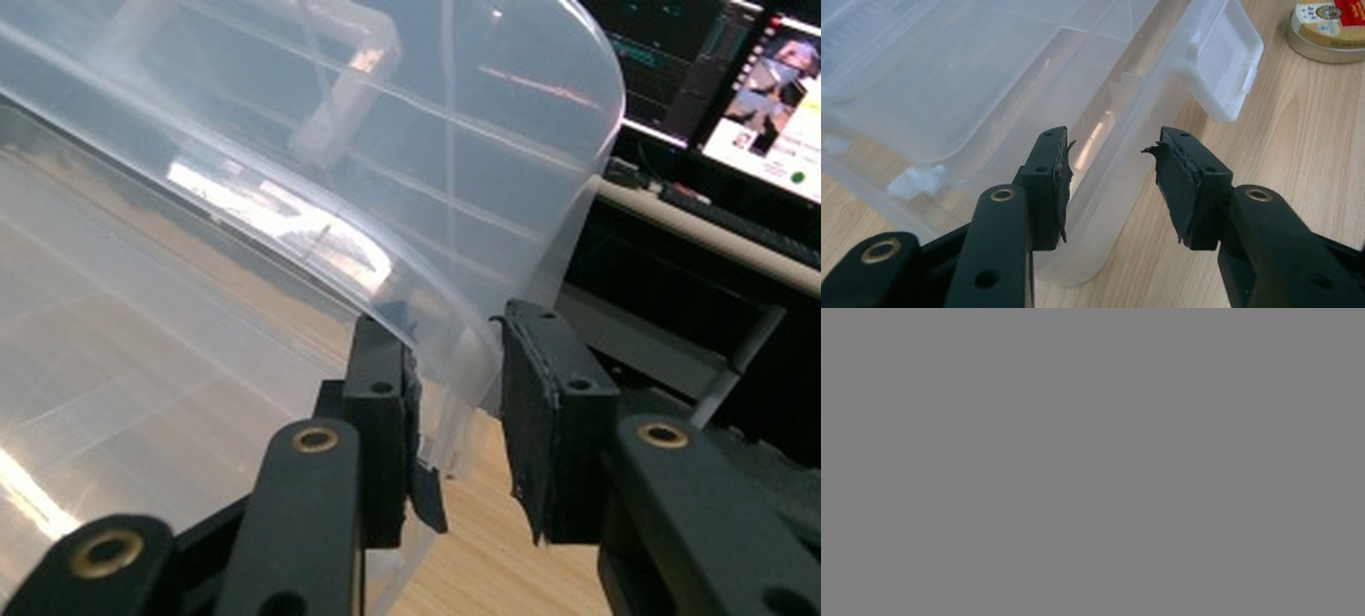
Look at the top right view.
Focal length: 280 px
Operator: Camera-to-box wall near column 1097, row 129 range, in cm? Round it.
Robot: roughly 23 cm
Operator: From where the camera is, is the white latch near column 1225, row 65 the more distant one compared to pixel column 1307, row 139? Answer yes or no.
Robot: no
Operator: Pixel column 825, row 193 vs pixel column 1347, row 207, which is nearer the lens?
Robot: pixel column 1347, row 207
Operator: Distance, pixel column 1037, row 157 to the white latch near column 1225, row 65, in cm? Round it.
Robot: roughly 13 cm
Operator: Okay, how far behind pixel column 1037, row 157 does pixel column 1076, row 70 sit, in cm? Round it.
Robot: roughly 19 cm
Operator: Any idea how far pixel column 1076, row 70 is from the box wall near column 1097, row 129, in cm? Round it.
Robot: roughly 7 cm
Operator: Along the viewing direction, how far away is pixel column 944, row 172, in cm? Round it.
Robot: roughly 24 cm
